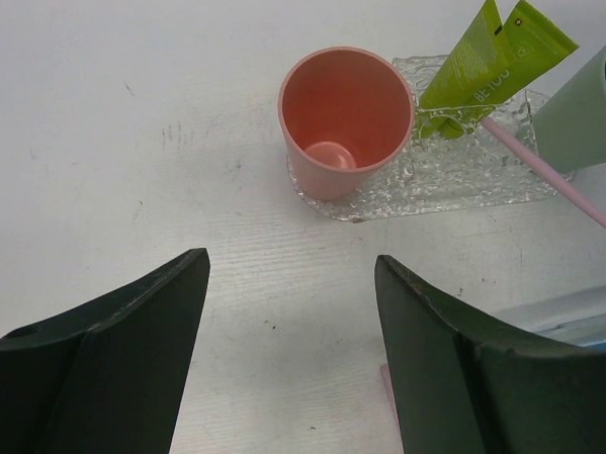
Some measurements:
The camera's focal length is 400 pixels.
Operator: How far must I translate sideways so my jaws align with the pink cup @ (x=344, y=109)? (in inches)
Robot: Right 1.4 inches
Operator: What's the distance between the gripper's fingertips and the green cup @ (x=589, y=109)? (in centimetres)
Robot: Approximately 26.4 centimetres
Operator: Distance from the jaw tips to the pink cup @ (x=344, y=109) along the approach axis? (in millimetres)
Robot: Approximately 194 millimetres
